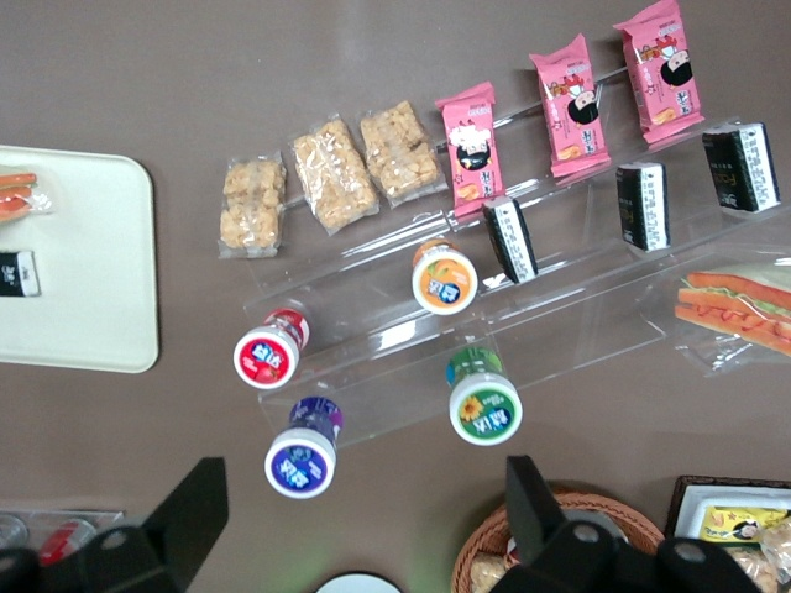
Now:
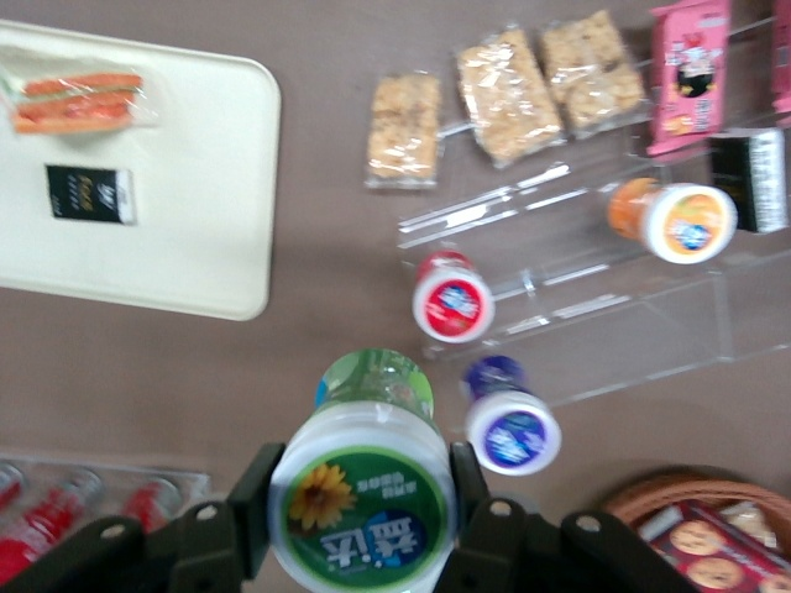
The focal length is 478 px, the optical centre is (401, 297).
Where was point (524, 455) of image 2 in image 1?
[305, 480]
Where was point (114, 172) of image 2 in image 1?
[16, 254]
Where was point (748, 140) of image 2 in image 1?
[494, 210]
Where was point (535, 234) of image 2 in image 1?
[382, 284]
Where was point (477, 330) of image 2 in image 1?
[286, 378]
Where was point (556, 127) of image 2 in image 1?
[371, 199]
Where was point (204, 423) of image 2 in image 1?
[115, 465]
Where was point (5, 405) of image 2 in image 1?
out of view
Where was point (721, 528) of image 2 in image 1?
hidden
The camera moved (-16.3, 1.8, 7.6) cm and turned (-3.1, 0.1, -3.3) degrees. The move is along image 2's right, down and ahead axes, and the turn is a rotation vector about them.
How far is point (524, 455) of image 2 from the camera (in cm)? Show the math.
In image 1: (305, 480)
Lens distortion: small
Without the rotation = (305, 480) rotated by (3.1, -0.1, 3.3) degrees = (296, 445)
Shift in x = 296 − 524 = -228 px
Pixels from centre = 296 − 401 = -105 px
Depth = (focal length × move right − pixels from centre × move ahead) ÷ shift = (478 × (-16.3) − (-105) × 7.6) ÷ (-228) = (-7791.4 − (-798)) ÷ (-228) = -6993.4 ÷ (-228) = 30.7 cm
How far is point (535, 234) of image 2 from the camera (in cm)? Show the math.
In image 1: (382, 284)
Lens distortion: small
Without the rotation = (382, 284) rotated by (3.1, -0.1, 3.3) degrees = (383, 257)
Shift in x = 383 − 535 = -152 px
Pixels from centre = 383 − 401 = -18 px
Depth = (focal length × move right − pixels from centre × move ahead) ÷ shift = (478 × (-16.3) − (-18) × 7.6) ÷ (-152) = (-7791.4 − (-136.8)) ÷ (-152) = -7654.6 ÷ (-152) = 50.4 cm
